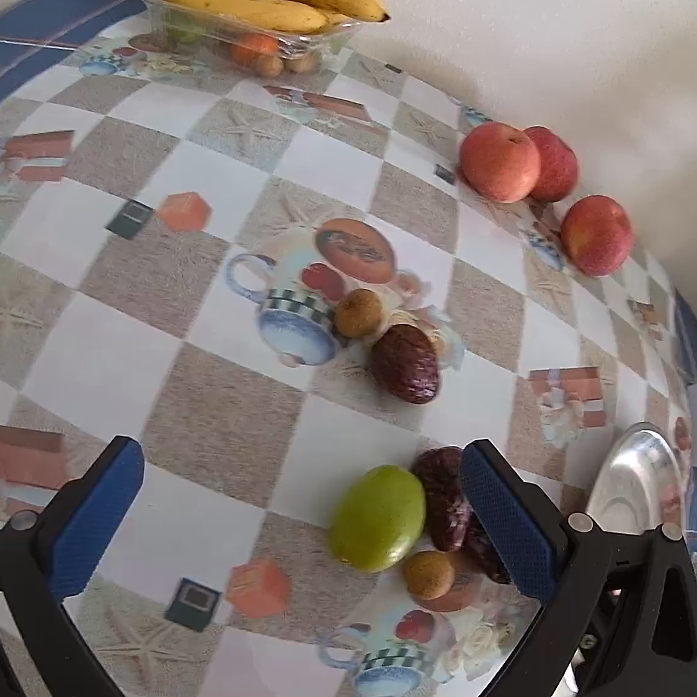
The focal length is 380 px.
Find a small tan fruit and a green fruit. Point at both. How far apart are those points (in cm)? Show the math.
Small tan fruit: at (359, 312), depth ≈ 18.6 cm
Green fruit: at (376, 524), depth ≈ 13.5 cm
Gap in the image plane ≈ 8.6 cm
Depth gap = 18.6 - 13.5 = 5.1 cm
Total distance = √(gap in the image plane² + depth gap²) = √(8.6² + 5.1²) = 10.0 cm
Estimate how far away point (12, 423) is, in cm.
13.8
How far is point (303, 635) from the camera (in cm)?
13.4
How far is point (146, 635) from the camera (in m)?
0.118
